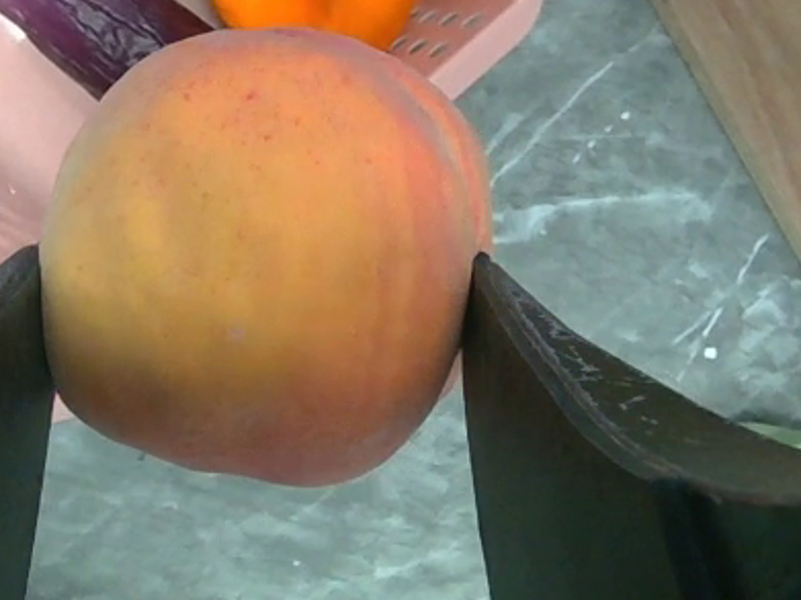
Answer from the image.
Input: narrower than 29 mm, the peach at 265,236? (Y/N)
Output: N
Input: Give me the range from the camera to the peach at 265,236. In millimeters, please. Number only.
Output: 114
